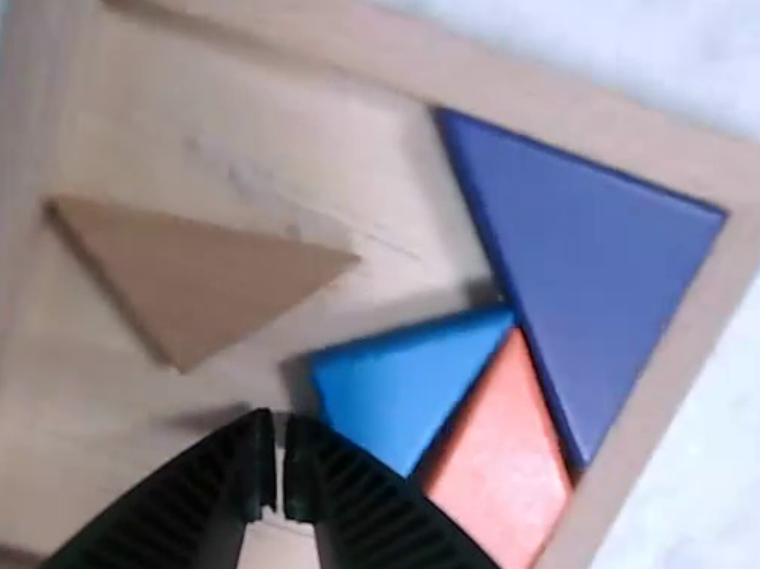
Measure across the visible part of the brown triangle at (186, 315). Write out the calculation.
True size ≈ 2.4 cm
Opposite edges: (176, 368), (205, 223)
Size in pixels = √((205 - 176)² + (368 - 223)²) = 148 px
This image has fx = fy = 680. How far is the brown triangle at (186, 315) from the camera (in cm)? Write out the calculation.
Depth = focal length × true size / size in pixels = 680 × 2.4 / 148 = 11.0 cm
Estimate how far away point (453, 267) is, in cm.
11.3
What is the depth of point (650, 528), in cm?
12.7
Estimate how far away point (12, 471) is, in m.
0.123
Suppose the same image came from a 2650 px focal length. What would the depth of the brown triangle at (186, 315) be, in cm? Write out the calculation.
Depth = focal length × true size / size in pixels = 2650 × 2.4 / 148 = 43.0 cm
